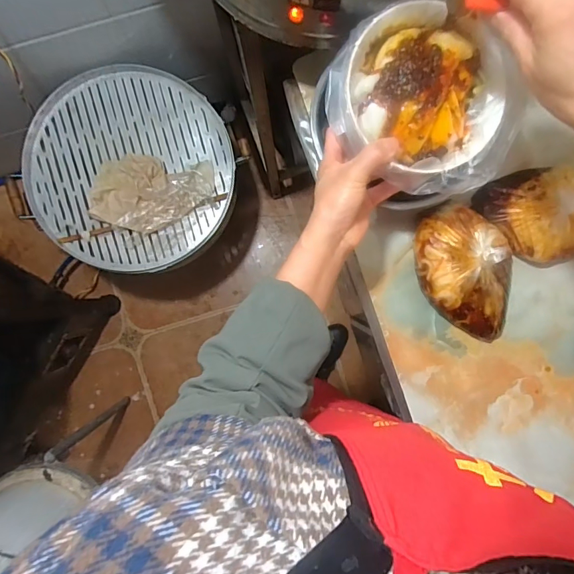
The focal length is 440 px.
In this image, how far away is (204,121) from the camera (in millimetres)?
1003

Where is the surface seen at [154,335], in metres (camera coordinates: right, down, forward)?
(-0.424, 0.155, 1.429)

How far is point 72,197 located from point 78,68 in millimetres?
288

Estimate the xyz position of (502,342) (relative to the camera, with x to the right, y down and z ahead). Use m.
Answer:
(0.293, 0.075, 0.581)

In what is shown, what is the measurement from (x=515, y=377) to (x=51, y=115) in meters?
1.063

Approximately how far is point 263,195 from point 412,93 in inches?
40.42

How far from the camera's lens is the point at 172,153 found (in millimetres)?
998

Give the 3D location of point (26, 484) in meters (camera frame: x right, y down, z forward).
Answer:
(-0.551, 0.420, 0.954)

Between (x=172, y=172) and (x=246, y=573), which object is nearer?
(x=246, y=573)

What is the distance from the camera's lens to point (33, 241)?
146.0cm

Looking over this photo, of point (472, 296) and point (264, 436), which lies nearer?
point (264, 436)

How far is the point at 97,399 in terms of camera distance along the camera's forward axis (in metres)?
1.414

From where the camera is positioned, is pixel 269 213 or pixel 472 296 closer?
pixel 472 296

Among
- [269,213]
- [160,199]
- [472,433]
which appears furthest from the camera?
[269,213]

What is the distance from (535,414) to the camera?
1.894 feet

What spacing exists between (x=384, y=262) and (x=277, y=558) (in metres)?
0.446

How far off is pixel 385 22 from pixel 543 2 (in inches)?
6.80

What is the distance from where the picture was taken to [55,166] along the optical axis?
100.0cm

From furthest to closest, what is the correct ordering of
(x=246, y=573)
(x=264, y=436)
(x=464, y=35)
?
(x=464, y=35)
(x=264, y=436)
(x=246, y=573)

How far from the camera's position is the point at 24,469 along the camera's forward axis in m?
0.980

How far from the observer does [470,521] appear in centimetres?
23.3

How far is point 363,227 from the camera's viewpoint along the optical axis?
1.467 ft

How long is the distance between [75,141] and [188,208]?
29.8 cm
